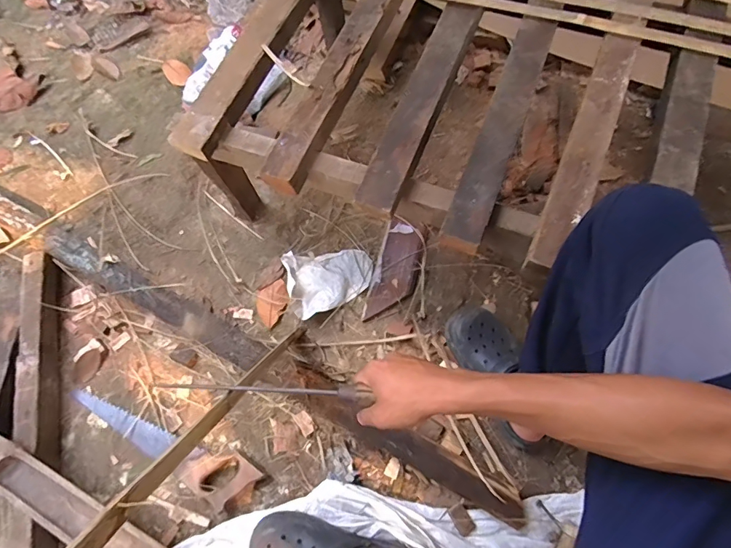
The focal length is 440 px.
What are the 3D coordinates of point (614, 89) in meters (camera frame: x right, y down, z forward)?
(0.384, -0.284, 0.647)

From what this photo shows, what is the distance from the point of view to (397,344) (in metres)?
0.877

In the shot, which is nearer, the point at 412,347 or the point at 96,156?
the point at 412,347

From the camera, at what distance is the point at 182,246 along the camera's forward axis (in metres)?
1.005

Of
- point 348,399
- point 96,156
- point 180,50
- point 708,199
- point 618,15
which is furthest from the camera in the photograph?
point 180,50

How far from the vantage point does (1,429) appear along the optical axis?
813mm

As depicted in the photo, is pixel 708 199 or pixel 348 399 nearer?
pixel 348 399

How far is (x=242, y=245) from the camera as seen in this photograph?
0.990m

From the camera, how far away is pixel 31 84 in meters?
1.179

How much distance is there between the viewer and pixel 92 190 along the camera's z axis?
1.076 metres

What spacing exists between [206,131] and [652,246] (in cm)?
65.0

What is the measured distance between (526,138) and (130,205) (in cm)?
94.4

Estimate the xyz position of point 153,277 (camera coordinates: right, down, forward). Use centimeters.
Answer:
(-45.7, 0.9, 98.3)

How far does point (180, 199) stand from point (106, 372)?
1.330ft

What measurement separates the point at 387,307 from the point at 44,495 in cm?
66.8

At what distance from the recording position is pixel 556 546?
29.06 inches

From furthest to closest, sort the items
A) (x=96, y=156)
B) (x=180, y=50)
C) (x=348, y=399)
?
(x=180, y=50) > (x=96, y=156) > (x=348, y=399)

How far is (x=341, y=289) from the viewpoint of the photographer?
90.8cm

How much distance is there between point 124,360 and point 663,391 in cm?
92.8

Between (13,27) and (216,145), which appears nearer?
(216,145)

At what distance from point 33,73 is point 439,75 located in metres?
1.135

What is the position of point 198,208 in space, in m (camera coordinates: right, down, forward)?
(-0.380, -0.150, 1.032)

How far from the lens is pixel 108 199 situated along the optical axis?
106.0cm
